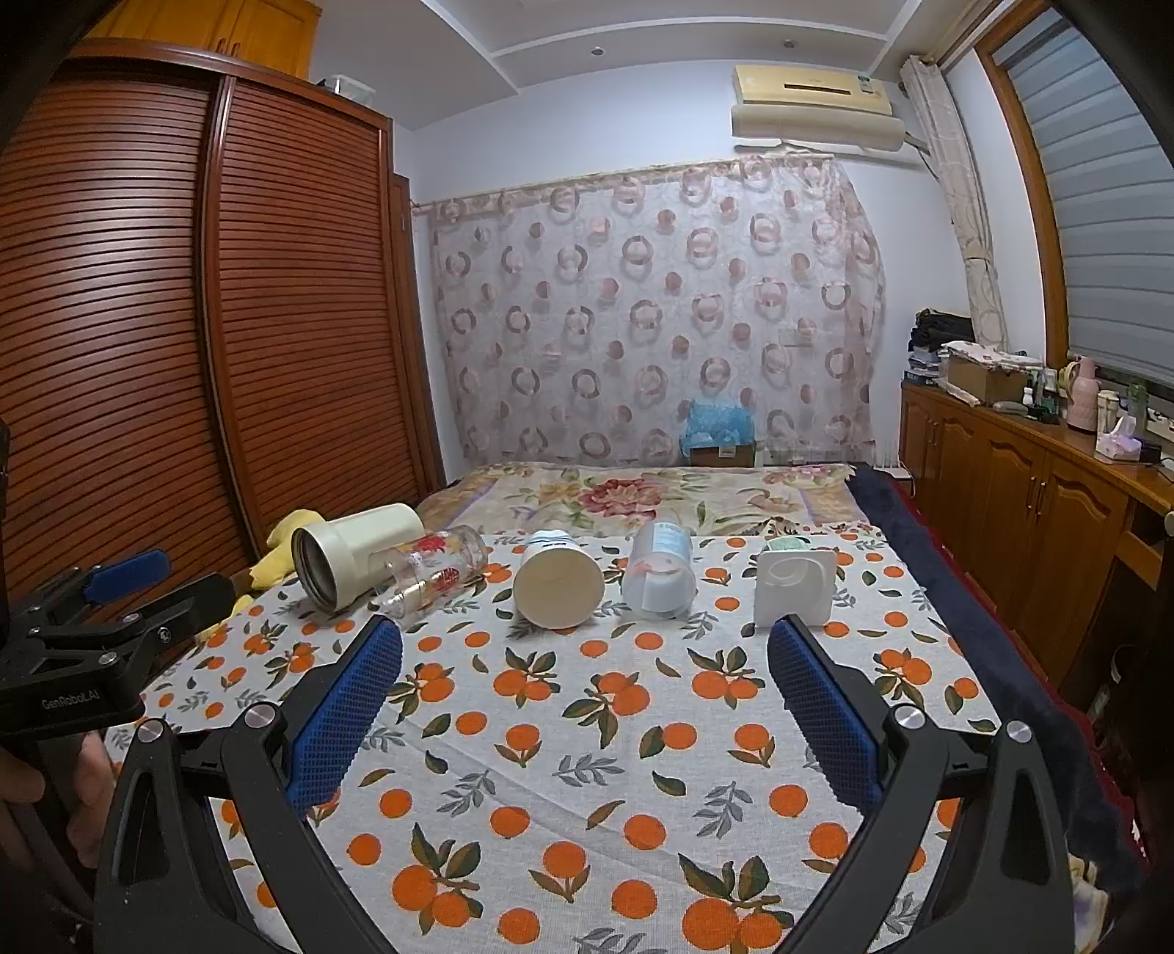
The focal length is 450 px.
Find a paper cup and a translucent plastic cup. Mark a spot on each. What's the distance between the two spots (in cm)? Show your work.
Paper cup: at (558, 584), depth: about 34.6 cm
Translucent plastic cup: at (661, 569), depth: about 34.6 cm
Difference in the image plane: about 8.1 cm
Depth difference = 34.6 - 34.6 = 0.0 cm
Distance = sqrt(difference in the image plane^2 + depth difference^2) = sqrt(8.1^2 + 0.0^2) = 8.1 cm
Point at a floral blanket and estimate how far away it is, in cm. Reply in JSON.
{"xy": [646, 500], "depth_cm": 134.5}
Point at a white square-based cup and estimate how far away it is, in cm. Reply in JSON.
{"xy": [793, 584], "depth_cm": 31.0}
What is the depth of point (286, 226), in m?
0.822
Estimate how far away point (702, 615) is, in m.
0.350
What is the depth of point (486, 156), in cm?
194.5
